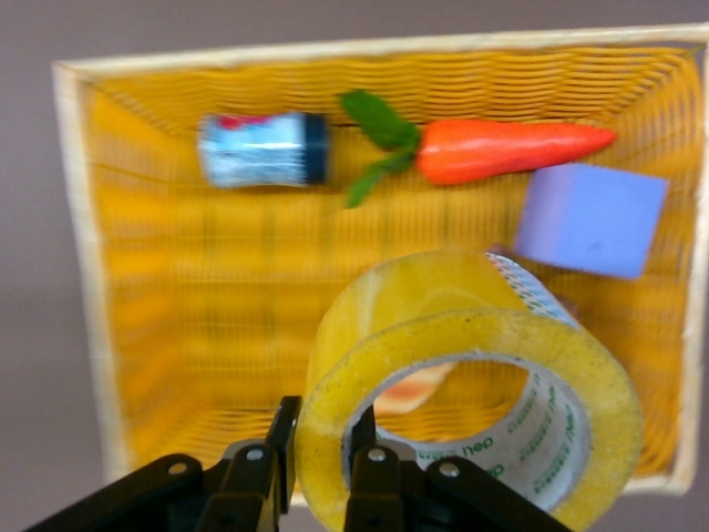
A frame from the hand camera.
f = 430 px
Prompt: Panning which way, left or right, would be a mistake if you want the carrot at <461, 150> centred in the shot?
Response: Left.

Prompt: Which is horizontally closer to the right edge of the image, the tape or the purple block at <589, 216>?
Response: The purple block.

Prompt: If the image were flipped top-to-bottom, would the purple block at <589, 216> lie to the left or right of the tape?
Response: Right.

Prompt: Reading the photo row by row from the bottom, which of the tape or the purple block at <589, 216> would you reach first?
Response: The tape.

